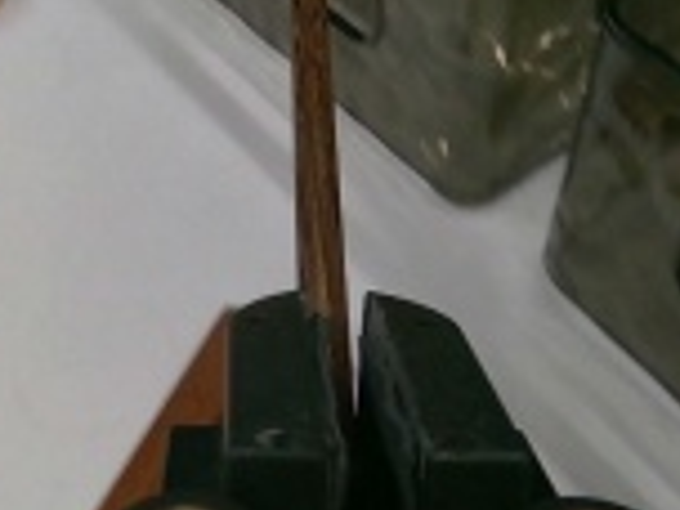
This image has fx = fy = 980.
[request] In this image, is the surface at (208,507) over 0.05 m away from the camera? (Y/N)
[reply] Y
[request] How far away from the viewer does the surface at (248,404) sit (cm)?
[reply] 8.1 cm
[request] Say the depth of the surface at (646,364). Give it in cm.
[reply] 21.8 cm
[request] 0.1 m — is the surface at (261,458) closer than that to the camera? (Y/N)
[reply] Y
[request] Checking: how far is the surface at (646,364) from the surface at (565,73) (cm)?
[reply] 6.8 cm
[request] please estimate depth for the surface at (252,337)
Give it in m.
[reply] 0.093 m
